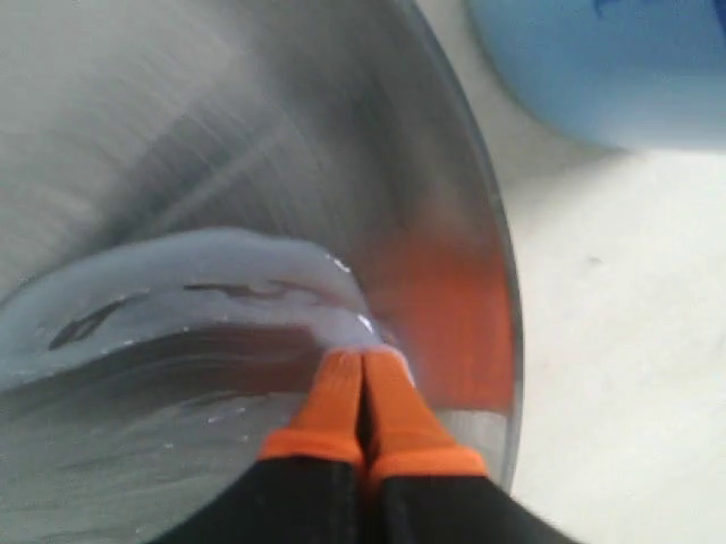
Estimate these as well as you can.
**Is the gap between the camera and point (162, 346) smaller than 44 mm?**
Nope.

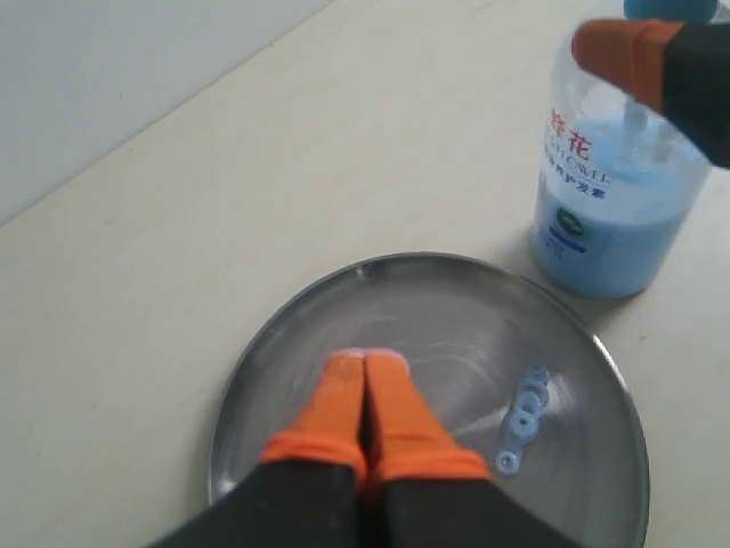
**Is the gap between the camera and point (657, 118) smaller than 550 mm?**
Yep.

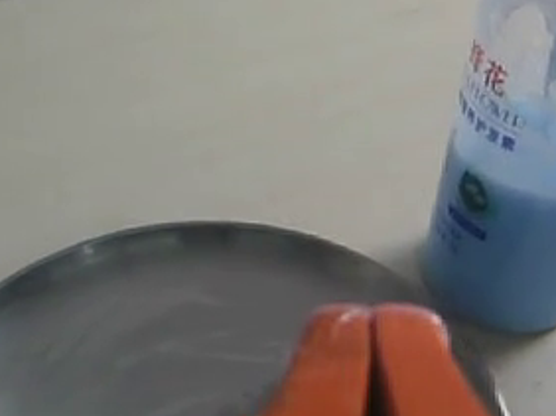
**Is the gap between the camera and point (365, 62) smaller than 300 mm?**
Nope.

